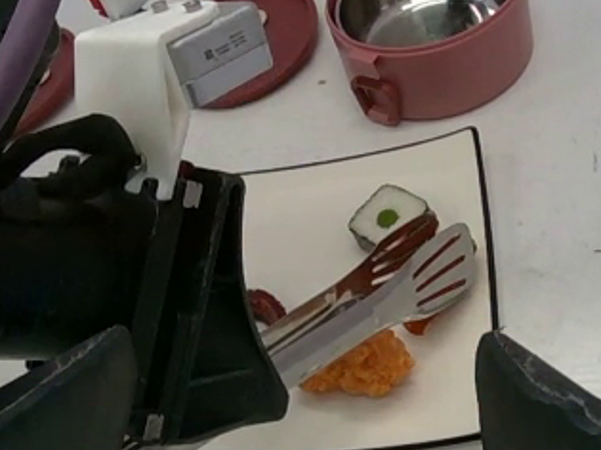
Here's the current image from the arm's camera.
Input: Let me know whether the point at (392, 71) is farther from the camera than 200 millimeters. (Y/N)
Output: Y
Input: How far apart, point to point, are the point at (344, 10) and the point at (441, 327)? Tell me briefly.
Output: Approximately 268 millimeters.
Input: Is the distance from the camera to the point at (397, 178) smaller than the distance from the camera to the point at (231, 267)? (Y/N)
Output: N
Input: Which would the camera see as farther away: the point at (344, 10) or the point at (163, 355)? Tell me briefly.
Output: That would be the point at (344, 10).
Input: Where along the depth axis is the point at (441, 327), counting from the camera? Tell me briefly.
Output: The depth is 426 millimeters.
